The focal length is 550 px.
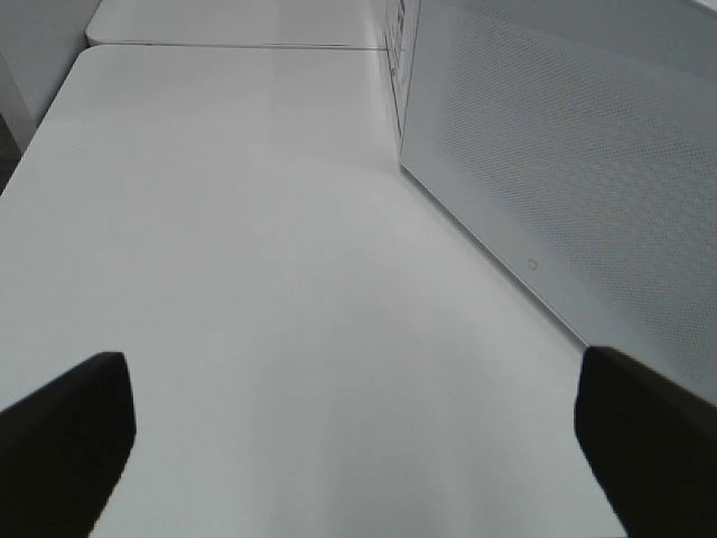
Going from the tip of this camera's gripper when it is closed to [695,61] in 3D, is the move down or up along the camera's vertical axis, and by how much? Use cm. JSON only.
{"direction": "up", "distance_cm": 11.9}

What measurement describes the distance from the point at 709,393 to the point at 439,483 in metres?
0.167

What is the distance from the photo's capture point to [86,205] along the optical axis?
1.593 feet

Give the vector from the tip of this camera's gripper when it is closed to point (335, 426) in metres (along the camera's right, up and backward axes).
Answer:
(-0.013, -0.084, -0.233)

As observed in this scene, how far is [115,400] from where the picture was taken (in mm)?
111

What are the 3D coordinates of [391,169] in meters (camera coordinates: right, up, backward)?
(0.034, 0.072, -0.534)

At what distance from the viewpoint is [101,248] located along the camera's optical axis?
1.483 ft

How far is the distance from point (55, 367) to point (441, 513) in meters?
0.266

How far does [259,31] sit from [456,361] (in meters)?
0.511

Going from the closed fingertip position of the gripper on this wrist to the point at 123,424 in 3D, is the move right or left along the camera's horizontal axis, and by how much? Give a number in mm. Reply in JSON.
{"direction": "left", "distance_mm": 48}

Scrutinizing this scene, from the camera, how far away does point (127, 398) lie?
0.387 ft

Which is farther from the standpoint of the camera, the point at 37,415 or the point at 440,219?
the point at 440,219

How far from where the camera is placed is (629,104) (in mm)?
304

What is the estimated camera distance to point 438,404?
0.369m

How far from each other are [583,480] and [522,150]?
214mm

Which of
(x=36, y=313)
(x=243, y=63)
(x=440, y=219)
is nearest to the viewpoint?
(x=36, y=313)

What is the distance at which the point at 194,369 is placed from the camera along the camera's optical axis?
37.8 cm

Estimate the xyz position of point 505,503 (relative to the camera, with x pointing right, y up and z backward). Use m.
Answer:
(0.087, -0.152, -0.327)

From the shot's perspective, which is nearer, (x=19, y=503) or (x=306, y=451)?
(x=19, y=503)

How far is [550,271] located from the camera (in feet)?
1.342

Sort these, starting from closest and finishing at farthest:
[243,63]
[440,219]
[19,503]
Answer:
1. [19,503]
2. [440,219]
3. [243,63]

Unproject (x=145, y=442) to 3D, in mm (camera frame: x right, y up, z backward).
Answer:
(-129, -121, -342)

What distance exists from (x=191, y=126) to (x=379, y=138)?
0.633 ft

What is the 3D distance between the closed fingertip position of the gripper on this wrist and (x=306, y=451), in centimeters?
24.3

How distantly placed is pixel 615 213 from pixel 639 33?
104mm

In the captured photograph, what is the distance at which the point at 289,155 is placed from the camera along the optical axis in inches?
21.38
